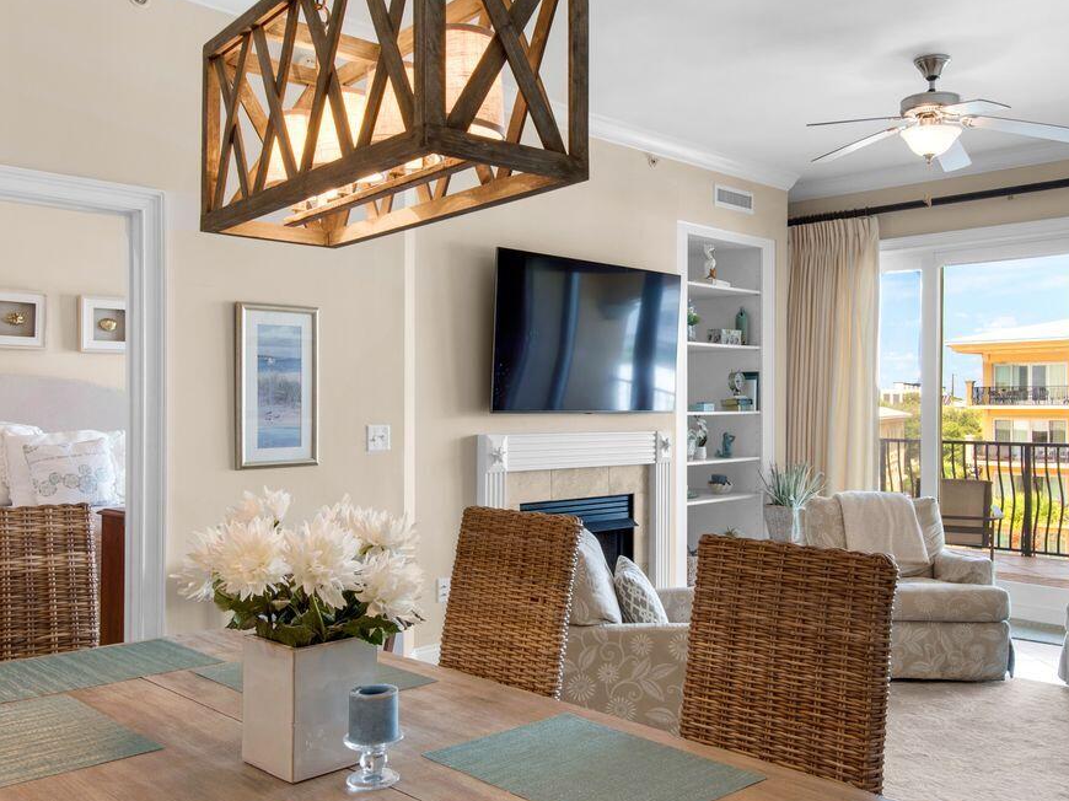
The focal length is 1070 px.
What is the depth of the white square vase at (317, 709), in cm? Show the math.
Edge pixels: (308, 646), (308, 779)
True size ≈ 20.6 cm
Size in the image = 779 - 646 = 133 px
Depth = focal length * true size / size in the image = 1070 * 20.6 / 133 = 165.7 cm
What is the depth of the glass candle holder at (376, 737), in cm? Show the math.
Edge pixels: (372, 683), (371, 791)
True size ≈ 15.9 cm
Size in the image = sqrt((372 - 371)^2 + (791 - 683)^2) = 108 px
Depth = focal length * true size / size in the image = 1070 * 15.9 / 108 = 157.5 cm
